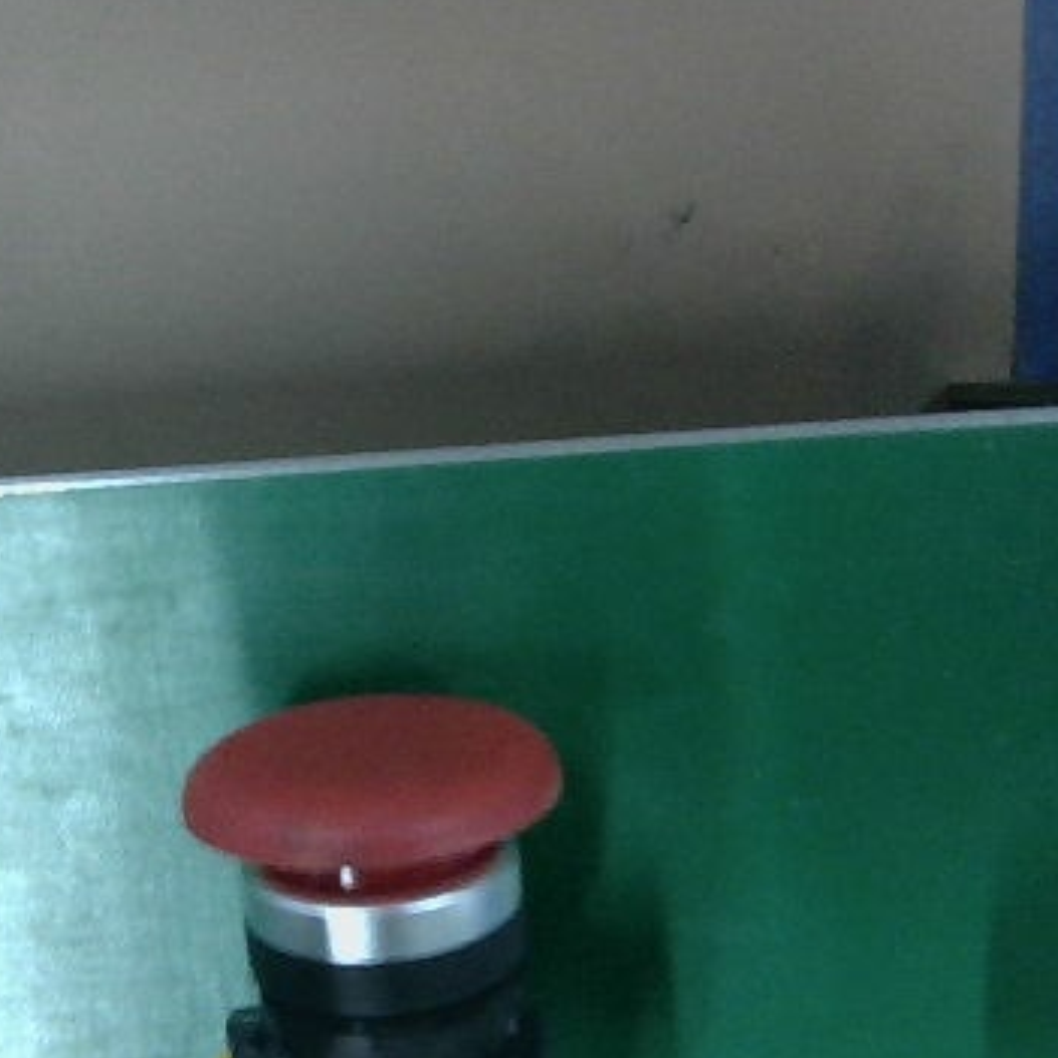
- So how long's the red button at (384, 785)? Use centimeters.
= 3.9
